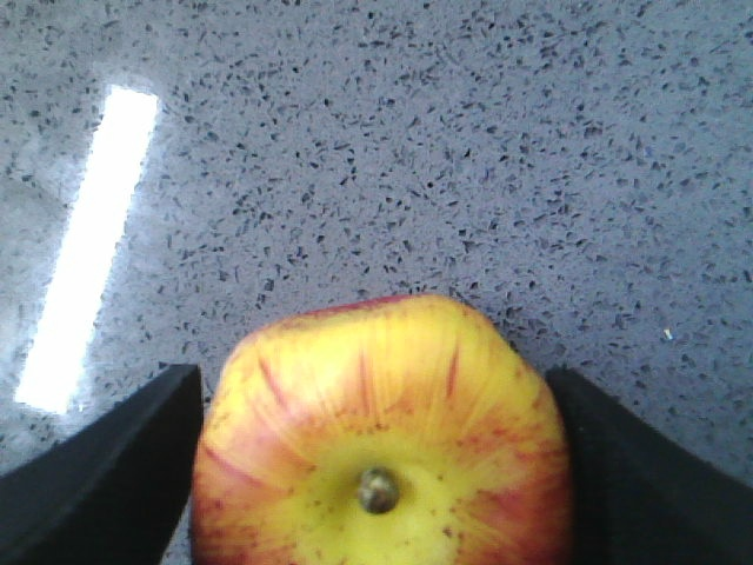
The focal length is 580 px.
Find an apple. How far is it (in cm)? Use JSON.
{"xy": [380, 432], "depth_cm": 9.2}
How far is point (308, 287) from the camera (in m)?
0.161
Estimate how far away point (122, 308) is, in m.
0.161
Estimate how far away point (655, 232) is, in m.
0.161
